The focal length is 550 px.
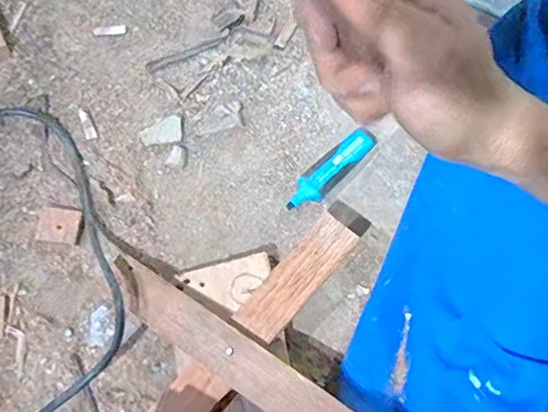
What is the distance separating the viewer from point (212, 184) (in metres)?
0.496

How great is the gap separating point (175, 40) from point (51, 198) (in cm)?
19.3

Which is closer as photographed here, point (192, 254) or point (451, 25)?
point (451, 25)

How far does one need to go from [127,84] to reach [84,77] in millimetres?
43

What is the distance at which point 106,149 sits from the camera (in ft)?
1.636

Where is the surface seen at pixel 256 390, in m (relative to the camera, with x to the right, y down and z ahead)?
(-0.013, 0.136, 0.406)

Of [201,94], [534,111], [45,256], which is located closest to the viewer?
[534,111]

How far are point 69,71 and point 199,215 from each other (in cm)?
19.3

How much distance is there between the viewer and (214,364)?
0.417m

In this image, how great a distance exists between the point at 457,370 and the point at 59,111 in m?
0.410

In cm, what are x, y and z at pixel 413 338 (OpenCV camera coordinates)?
(11.2, 10.6, 44.0)

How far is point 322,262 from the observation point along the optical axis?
44.2 cm

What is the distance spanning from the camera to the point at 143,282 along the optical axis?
44.4cm

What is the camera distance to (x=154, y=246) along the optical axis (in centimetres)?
47.6

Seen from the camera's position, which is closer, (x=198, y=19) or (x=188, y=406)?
(x=188, y=406)

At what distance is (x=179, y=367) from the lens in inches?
17.28

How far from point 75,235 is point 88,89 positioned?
14.5cm

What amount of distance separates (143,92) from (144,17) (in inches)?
3.33

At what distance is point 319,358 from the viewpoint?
0.456 metres

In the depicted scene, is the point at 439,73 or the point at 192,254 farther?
the point at 192,254

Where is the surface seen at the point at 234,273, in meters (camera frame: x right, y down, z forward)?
(-0.033, 0.056, 0.454)

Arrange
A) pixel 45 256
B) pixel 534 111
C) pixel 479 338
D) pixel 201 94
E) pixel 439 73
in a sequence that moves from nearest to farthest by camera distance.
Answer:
pixel 439 73, pixel 534 111, pixel 479 338, pixel 45 256, pixel 201 94

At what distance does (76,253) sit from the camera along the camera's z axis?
47.0cm
